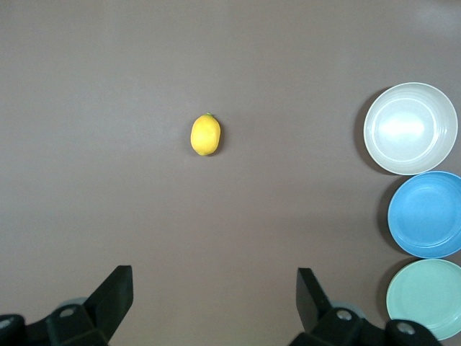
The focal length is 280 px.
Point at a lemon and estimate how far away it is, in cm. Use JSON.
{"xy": [205, 133], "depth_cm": 58.0}
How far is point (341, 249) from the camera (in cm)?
65.3
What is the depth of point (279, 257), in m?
0.660
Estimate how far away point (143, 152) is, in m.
0.647
